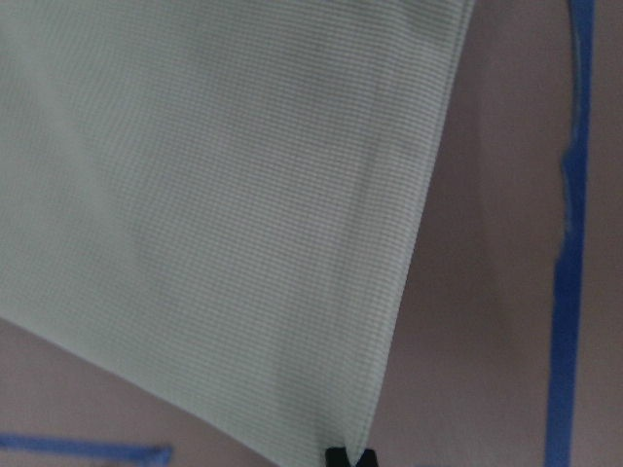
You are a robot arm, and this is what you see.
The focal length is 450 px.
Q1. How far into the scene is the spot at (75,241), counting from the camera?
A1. Close to 21 cm.

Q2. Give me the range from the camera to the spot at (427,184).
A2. Close to 17 cm.

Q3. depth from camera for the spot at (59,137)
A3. About 21 cm.

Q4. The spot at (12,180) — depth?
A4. About 21 cm from the camera.

